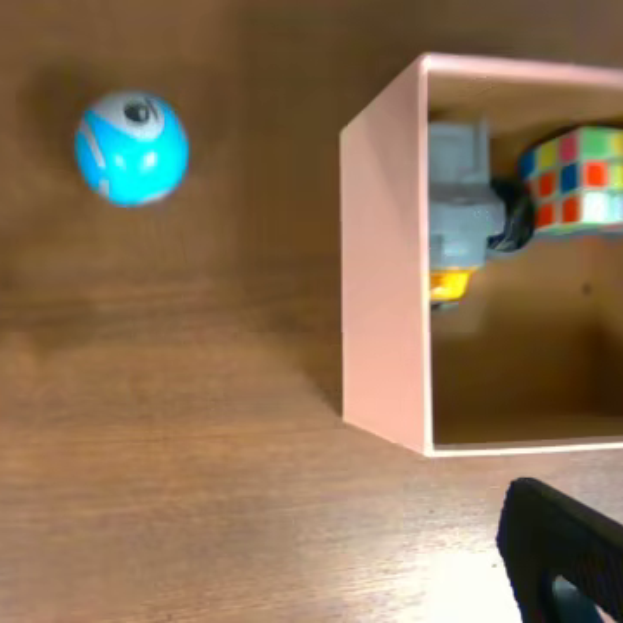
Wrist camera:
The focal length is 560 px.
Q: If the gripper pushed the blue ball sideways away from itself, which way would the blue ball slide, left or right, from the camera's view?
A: Left.
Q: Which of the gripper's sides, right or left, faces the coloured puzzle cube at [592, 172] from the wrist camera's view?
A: Right.
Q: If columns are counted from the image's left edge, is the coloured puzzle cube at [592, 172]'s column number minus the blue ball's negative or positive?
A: Positive.
